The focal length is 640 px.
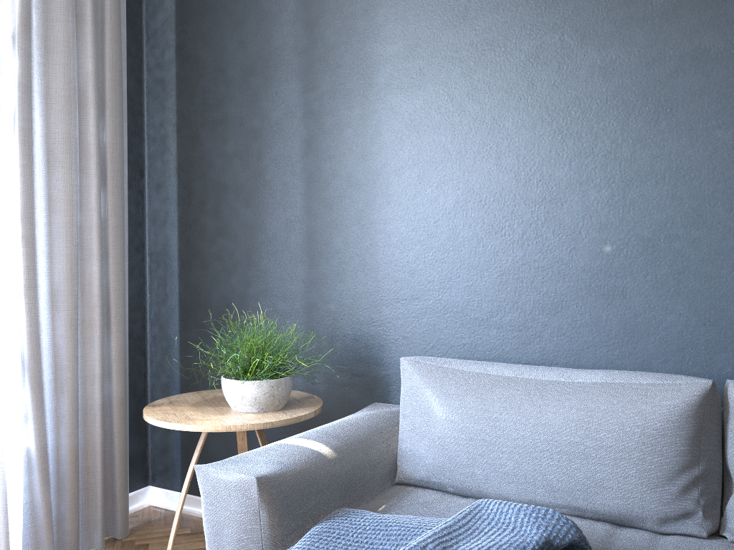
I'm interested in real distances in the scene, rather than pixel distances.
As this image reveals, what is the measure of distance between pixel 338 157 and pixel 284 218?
1.08ft

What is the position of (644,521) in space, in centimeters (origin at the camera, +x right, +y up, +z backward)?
(68, -58, -156)

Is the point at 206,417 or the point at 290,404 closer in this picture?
the point at 206,417

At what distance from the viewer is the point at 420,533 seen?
57.5 inches

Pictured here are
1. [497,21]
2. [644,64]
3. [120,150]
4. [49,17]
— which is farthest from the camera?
[120,150]

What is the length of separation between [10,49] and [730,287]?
2.35m

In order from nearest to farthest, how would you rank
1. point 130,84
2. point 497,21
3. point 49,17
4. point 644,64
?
point 644,64, point 497,21, point 49,17, point 130,84

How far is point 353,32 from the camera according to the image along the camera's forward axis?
2.34 m

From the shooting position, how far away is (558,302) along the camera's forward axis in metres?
2.01

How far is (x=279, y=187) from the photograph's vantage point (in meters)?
2.51

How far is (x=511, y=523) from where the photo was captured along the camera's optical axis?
1415 millimetres

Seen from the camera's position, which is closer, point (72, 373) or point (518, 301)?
point (518, 301)

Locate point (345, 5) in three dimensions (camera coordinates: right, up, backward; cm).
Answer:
(-8, 103, -235)

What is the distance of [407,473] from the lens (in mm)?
1859

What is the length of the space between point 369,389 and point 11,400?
1.21 metres

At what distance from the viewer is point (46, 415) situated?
7.26ft

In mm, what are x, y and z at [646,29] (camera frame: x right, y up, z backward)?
(823, 754, -1868)

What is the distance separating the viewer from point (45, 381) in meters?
2.21

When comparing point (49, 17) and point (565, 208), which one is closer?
point (565, 208)

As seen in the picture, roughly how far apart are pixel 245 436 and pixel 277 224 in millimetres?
825

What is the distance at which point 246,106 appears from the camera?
2581 mm

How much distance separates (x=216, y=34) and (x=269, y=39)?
0.91 feet

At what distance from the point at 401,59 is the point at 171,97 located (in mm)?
1110
